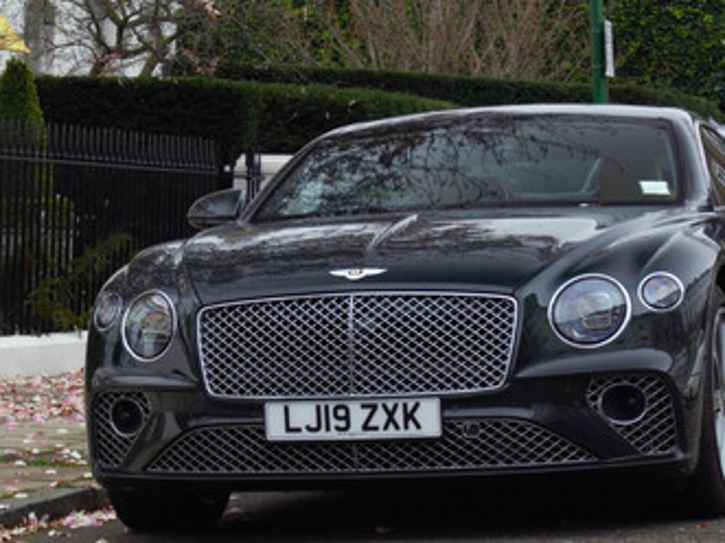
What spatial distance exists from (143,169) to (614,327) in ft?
31.2

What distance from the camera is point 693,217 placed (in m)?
8.12

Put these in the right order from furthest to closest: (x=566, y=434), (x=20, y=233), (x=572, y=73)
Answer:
(x=572, y=73) → (x=20, y=233) → (x=566, y=434)

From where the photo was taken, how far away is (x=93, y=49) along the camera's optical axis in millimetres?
31822

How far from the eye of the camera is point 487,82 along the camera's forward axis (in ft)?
85.1

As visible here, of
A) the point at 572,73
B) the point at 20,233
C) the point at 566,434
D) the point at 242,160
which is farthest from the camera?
the point at 572,73

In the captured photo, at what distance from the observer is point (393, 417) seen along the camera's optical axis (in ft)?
23.5

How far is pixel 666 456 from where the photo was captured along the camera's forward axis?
23.7 feet

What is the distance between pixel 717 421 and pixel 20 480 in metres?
3.07

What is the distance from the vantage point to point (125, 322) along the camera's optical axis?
7630 millimetres

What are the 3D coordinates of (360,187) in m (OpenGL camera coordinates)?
(-0.01, 0.33, -8.61)

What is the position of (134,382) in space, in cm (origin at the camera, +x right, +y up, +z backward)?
(-77, -37, -749)

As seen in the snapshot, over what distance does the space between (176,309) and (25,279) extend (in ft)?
25.5

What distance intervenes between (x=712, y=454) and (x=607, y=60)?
9.50 metres

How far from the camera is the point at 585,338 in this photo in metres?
7.18

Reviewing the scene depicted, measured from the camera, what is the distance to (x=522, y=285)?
721 centimetres

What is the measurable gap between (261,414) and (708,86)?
30953 mm

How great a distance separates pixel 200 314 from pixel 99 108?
40.4 feet

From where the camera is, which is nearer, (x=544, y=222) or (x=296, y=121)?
(x=544, y=222)

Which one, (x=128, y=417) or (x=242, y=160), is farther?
(x=242, y=160)

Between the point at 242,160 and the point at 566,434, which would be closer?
the point at 566,434

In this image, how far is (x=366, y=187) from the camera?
860cm

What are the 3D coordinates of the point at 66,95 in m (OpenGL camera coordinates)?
(-2.65, 1.58, -19.69)
